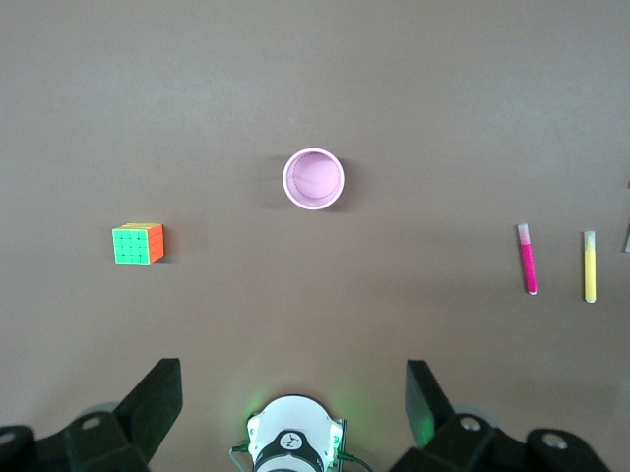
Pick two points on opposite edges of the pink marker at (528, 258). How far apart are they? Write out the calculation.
Real span ≈ 13.1 cm
Edges: (523, 223), (533, 294)
Apparent span = √((533 - 523)² + (294 - 223)²) = 72 px
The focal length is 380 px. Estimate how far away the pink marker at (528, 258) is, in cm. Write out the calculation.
Distance = focal length × real span / apparent span = 380 × 13.1 / 72 = 69.1 cm
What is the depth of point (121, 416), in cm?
11.5
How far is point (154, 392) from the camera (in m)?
0.126
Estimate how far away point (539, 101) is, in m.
0.615
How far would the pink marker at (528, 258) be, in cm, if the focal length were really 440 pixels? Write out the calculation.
Distance = focal length × real span / apparent span = 440 × 13.1 / 72 = 80.1 cm
